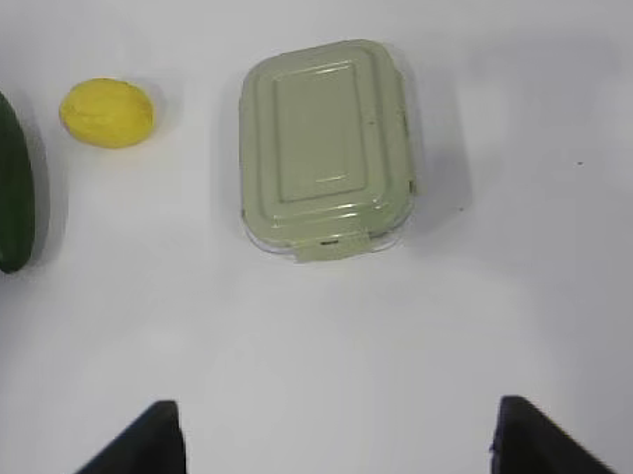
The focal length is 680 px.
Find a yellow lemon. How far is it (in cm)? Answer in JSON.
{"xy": [109, 113], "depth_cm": 49.1}
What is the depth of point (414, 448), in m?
0.403
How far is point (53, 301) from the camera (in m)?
0.485
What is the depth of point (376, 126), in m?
0.411
